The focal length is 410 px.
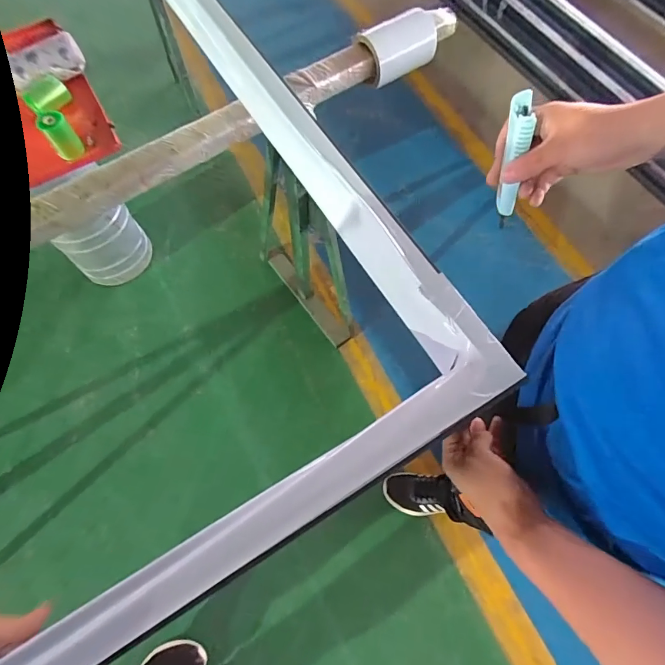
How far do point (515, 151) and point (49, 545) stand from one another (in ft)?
5.135

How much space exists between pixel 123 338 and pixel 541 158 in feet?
4.668

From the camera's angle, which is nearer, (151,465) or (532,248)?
(151,465)

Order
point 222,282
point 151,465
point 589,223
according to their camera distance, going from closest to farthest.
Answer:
point 151,465 < point 222,282 < point 589,223

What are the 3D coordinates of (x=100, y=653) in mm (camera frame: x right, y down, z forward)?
(-191, 264, 340)

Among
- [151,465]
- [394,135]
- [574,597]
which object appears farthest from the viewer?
[394,135]

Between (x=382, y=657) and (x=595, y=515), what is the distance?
1.074 metres

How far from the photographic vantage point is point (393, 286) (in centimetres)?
52.2

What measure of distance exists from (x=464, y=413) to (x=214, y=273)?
1.302 m

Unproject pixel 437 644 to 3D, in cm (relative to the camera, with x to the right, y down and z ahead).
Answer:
(29.5, 87.4, 115.8)

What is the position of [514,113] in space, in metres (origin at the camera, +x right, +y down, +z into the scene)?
(0.191, -0.231, 0.434)

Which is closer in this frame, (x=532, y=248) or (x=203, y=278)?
(x=203, y=278)

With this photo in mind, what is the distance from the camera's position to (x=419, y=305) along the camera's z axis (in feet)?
1.602

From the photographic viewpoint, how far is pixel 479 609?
1.180 m

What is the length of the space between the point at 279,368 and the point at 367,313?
382 millimetres

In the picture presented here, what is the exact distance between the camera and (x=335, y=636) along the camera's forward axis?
118.2 centimetres

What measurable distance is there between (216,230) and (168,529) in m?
1.099

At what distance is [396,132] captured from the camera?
1.931 meters

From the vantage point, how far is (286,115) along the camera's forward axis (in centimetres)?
57.2

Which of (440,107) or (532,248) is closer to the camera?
(532,248)

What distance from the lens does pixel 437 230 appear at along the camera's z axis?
5.699 ft

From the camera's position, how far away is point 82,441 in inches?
54.33

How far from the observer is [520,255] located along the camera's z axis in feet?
5.622
